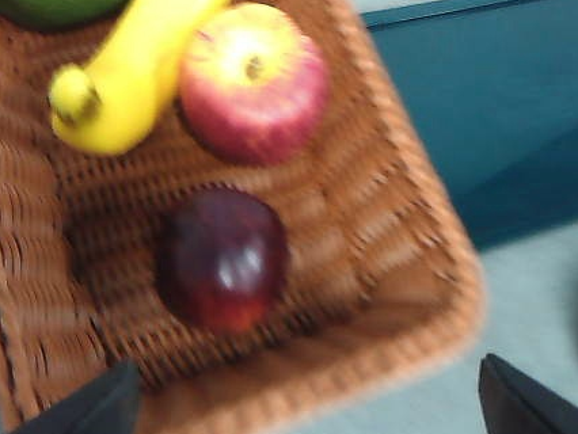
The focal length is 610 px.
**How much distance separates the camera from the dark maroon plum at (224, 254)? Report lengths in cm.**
Approximately 24.2 cm.

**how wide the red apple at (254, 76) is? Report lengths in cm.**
Approximately 6.9 cm.

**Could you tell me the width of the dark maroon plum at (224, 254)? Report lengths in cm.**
Approximately 5.3 cm.

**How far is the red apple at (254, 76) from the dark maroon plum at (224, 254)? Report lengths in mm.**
Approximately 85 mm.

